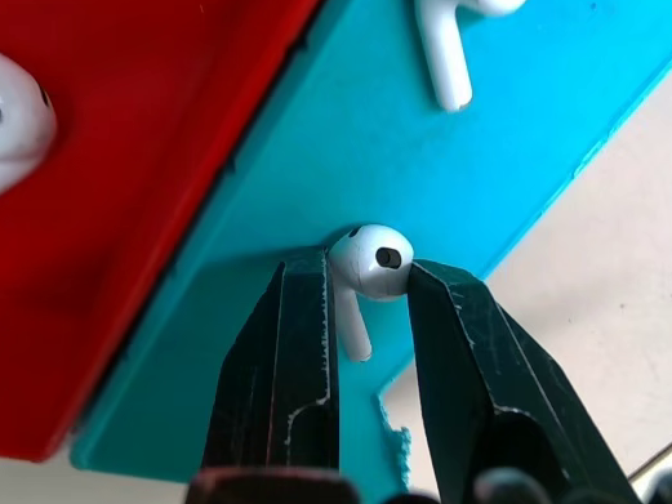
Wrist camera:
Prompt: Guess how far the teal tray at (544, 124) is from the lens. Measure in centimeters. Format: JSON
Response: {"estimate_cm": 10.6}

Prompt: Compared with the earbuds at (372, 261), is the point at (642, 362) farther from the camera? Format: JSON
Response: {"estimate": true}

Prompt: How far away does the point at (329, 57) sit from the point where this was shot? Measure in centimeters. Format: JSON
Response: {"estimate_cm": 8.1}

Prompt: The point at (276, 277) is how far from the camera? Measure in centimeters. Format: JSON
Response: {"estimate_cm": 7.9}

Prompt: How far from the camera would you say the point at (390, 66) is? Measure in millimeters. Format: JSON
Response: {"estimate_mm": 87}

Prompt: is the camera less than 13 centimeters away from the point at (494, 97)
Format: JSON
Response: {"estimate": true}

